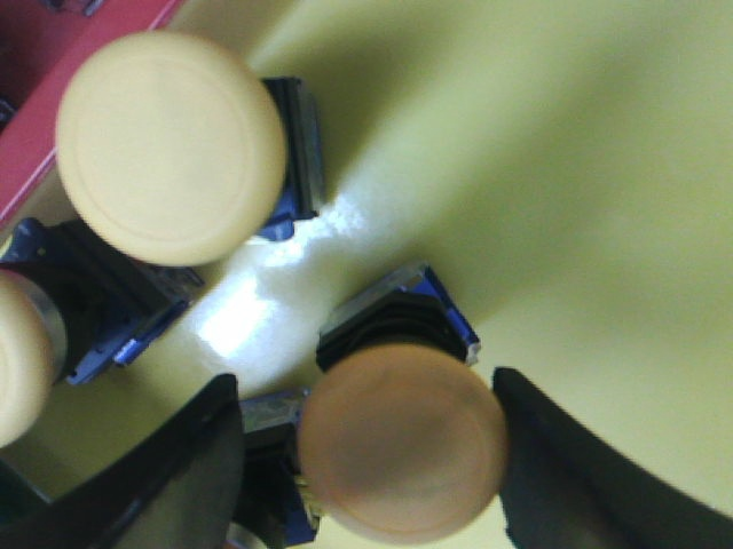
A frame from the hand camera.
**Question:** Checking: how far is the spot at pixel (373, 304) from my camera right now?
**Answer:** 14.8 cm

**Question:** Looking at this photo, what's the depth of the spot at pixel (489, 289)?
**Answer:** 17.1 cm

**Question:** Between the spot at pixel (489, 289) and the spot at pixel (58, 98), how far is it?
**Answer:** 12.7 cm

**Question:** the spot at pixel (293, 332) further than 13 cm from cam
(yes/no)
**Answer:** Yes

